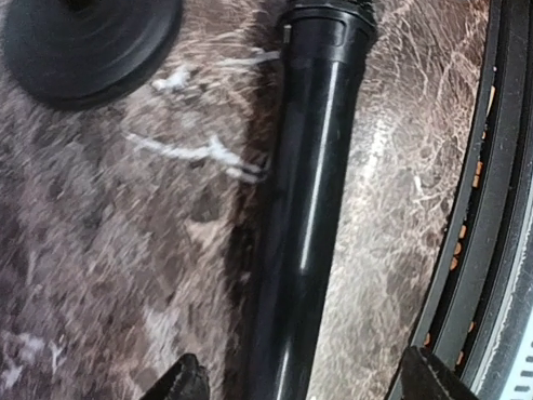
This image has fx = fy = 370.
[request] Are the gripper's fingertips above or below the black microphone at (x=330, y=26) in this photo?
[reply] Below
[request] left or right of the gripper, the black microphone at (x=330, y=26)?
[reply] Right
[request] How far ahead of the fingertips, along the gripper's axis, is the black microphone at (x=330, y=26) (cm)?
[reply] Roughly 10 centimetres
